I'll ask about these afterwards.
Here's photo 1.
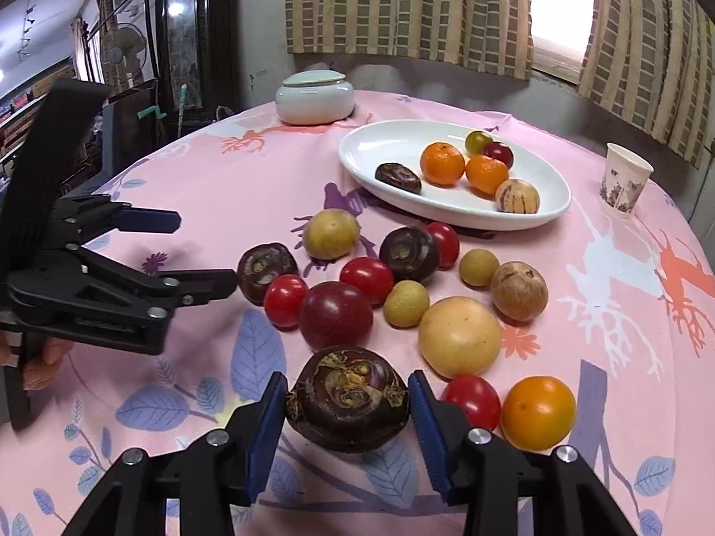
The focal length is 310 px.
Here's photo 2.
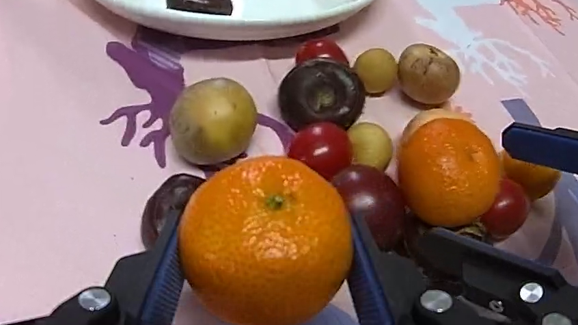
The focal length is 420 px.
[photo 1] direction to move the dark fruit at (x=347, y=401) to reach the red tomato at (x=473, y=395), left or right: right
